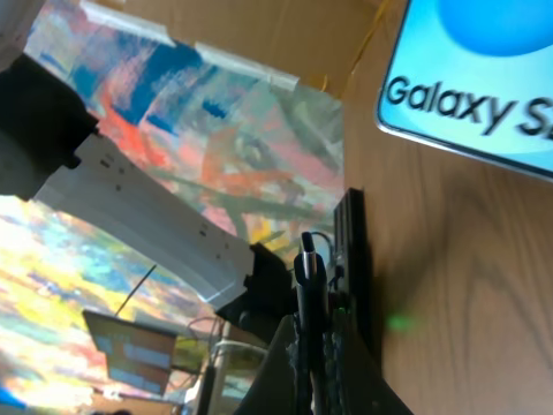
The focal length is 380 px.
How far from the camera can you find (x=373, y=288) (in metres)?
0.444

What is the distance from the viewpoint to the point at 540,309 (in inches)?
8.61

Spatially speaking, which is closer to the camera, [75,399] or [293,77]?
[293,77]

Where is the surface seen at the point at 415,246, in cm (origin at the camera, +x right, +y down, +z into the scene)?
(14.4, 4.0, 37.9)

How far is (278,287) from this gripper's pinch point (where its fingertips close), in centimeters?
32.4

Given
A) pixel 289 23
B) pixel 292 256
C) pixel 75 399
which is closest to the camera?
pixel 289 23

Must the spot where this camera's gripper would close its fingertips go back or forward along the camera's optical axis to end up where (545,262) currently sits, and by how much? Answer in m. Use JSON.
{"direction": "forward", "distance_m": 0.130}

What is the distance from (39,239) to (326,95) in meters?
1.301

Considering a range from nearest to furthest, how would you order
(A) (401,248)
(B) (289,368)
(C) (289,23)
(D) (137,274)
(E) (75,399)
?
(B) (289,368)
(A) (401,248)
(C) (289,23)
(D) (137,274)
(E) (75,399)

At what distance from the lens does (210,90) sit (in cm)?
90.0

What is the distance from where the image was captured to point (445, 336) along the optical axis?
0.298 meters

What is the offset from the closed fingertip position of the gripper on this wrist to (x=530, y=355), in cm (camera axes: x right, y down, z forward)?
(15.0, 5.7, 12.3)

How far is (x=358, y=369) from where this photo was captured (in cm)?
6.7

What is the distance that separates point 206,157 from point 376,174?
2.112 feet

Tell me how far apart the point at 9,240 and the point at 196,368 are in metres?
1.287

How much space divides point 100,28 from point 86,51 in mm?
75

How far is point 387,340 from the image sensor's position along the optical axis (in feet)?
1.261

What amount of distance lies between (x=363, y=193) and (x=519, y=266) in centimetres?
32.2

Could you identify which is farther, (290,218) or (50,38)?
(290,218)

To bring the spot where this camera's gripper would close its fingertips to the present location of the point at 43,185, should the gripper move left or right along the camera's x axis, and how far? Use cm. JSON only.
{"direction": "left", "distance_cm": 19.1}

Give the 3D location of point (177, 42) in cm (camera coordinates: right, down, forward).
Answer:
(-21.1, -35.7, 81.9)

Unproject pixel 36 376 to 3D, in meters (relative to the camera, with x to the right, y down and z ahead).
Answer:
(-1.811, 1.279, 2.954)

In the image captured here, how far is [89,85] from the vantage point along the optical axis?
0.937 metres

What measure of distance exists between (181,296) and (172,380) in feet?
3.127

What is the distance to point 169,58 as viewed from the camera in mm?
851

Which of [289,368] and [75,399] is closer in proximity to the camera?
[289,368]

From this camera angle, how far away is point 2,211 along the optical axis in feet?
4.662
